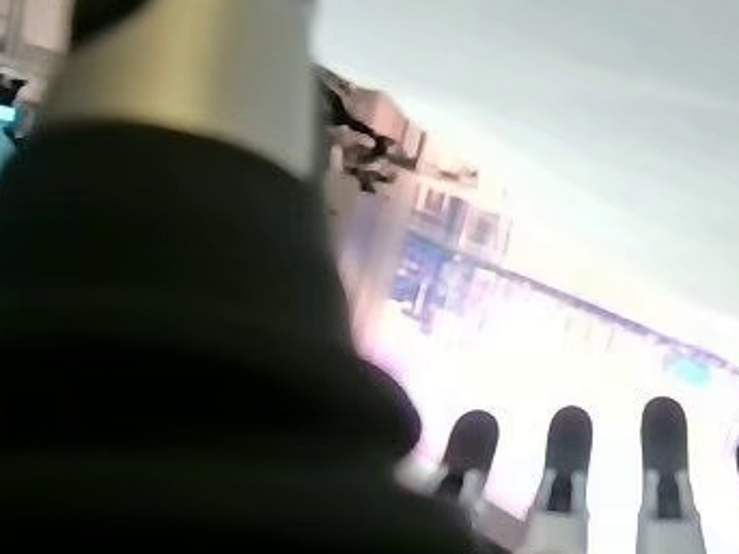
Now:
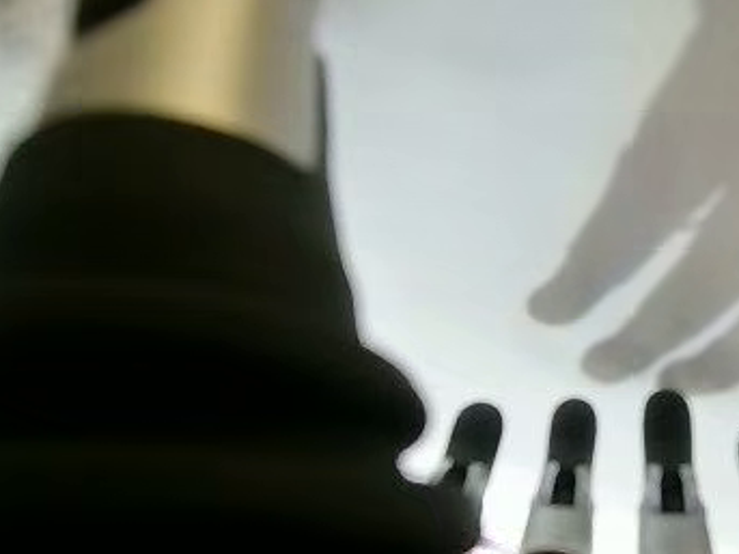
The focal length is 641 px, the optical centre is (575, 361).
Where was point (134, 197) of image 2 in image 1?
on the gripper
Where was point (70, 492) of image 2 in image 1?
on the gripper
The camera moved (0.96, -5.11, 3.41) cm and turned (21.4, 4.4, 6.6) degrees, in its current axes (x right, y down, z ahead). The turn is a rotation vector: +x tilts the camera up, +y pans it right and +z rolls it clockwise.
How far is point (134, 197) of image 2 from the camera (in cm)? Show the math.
In image 1: it moves with the camera, so can't triangulate
Depth ~ 5.5 cm
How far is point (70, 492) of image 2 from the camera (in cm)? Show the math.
In image 1: it moves with the camera, so can't triangulate
Depth ~ 4.3 cm
